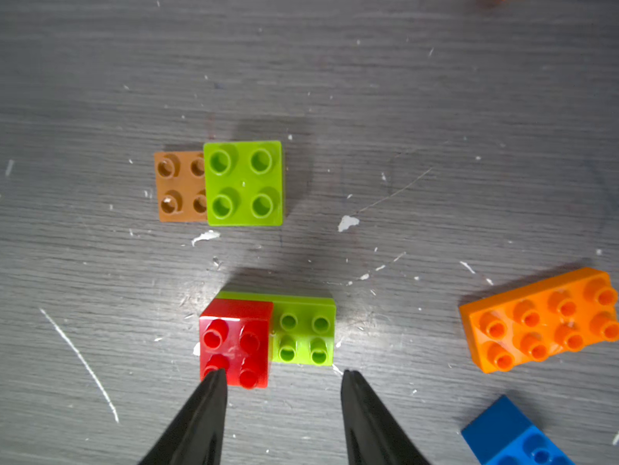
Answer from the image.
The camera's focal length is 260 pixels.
Prompt: Depth comparison between the spot at <462, 213> and the spot at <93, 435>: which is farther?
Response: spot at <93, 435>

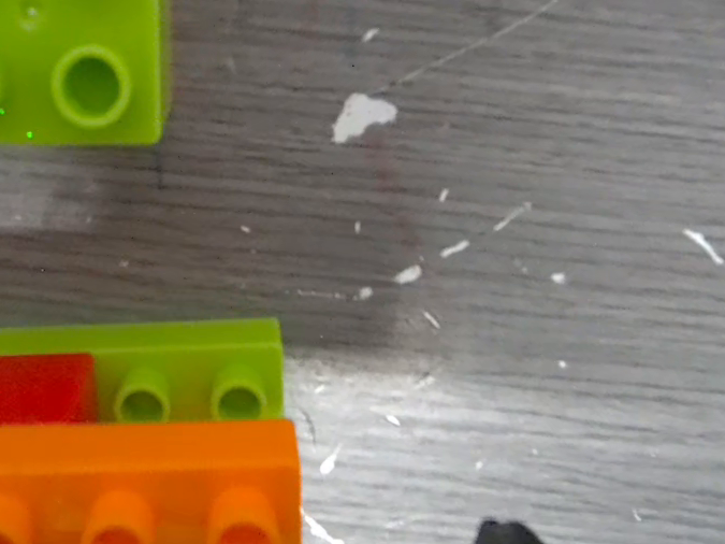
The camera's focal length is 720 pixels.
Prompt: Depth comparison between the spot at <344, 395> and the spot at <39, 398>: which is farther?
Response: spot at <344, 395>

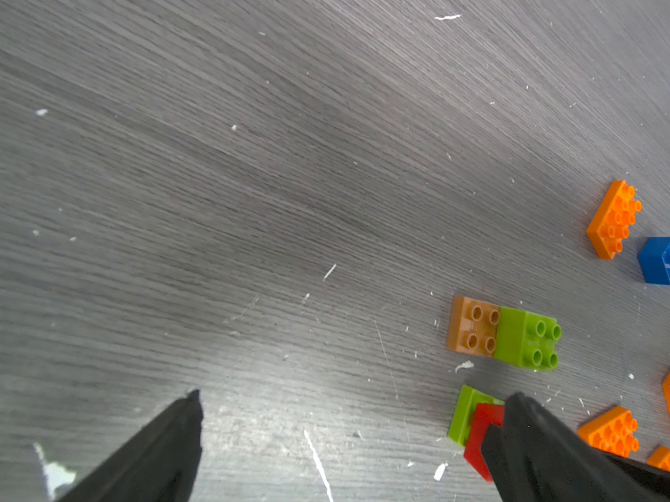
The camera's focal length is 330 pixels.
Prompt: Depth comparison between the spot at <430, 233> and the spot at <538, 438>: which is farther?
Response: spot at <430, 233>

